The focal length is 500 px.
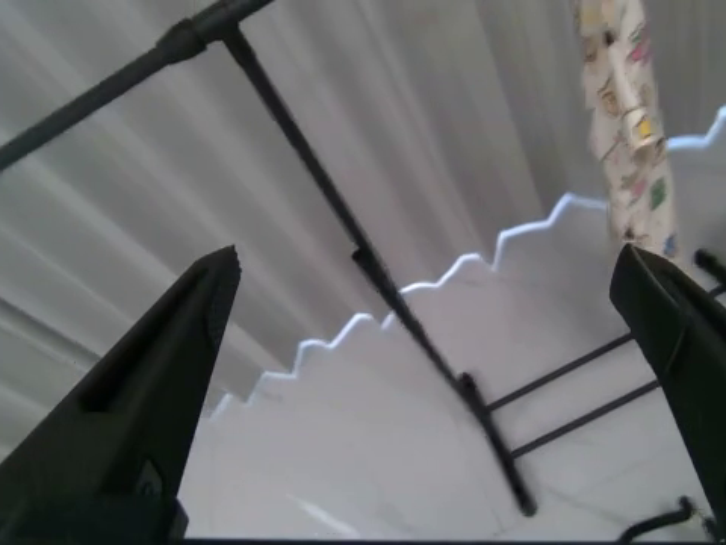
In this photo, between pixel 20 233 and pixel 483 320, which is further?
pixel 483 320

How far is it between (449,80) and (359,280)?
629mm

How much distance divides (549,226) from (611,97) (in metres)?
0.927

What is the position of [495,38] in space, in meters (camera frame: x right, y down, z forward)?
(0.320, -0.563, 1.159)

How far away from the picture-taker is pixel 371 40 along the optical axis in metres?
1.099

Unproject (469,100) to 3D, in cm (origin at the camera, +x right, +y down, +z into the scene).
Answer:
(27.6, -44.1, 124.5)

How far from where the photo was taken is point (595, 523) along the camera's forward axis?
97.5 cm

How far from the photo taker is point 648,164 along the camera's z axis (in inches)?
26.30

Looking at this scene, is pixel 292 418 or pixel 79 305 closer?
pixel 79 305

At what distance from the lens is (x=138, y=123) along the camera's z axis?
106.4 cm

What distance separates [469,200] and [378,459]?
0.772 m

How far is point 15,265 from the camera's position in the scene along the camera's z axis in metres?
1.158

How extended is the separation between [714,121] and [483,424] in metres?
1.248

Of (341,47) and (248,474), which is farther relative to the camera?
(248,474)

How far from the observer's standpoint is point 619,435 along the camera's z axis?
1055mm

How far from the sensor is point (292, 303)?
1.498m

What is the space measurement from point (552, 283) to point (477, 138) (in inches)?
18.41

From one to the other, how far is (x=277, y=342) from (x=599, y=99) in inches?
46.24

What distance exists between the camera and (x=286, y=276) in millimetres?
1432

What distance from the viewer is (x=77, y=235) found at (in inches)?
45.73

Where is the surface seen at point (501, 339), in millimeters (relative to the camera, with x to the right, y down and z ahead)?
(387, 188, 1343)
